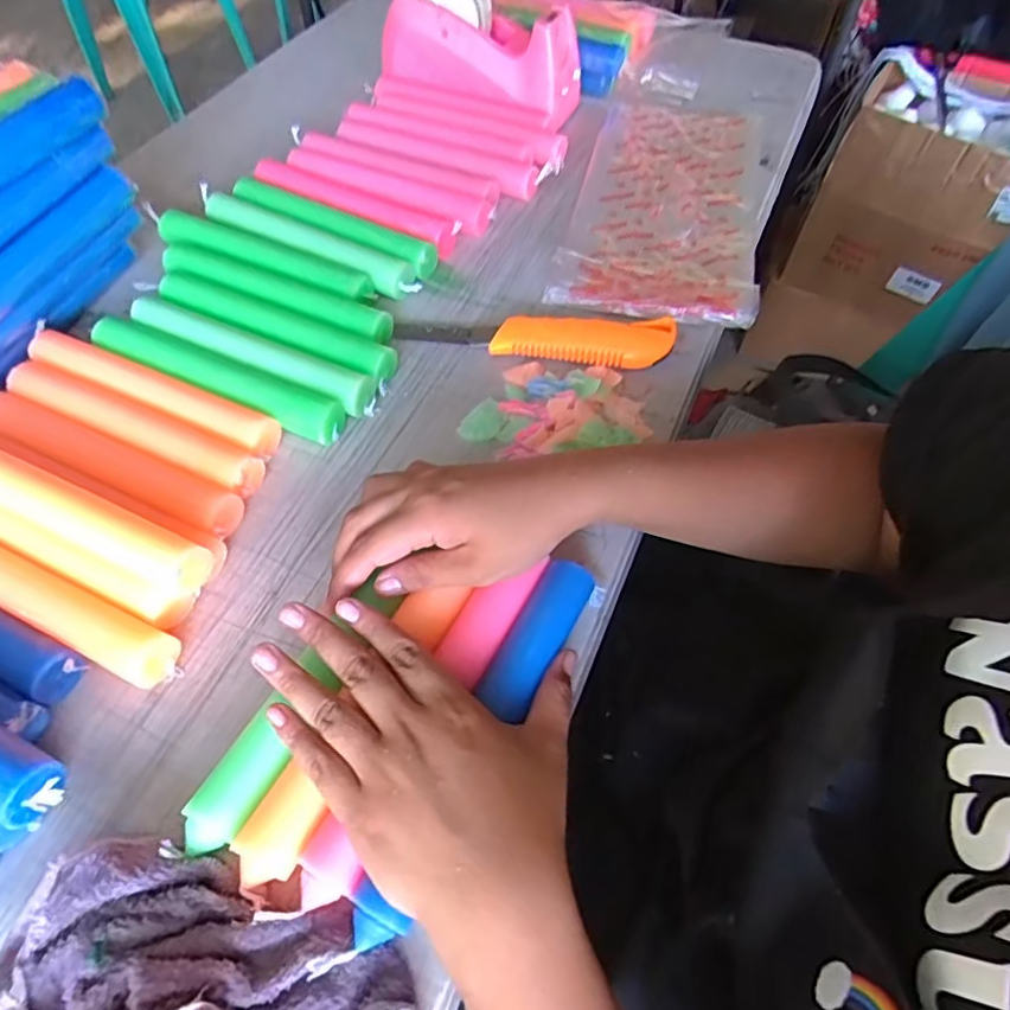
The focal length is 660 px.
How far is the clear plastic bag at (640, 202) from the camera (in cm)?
58.3
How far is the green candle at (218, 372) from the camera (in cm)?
45.9
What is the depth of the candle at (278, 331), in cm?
48.8
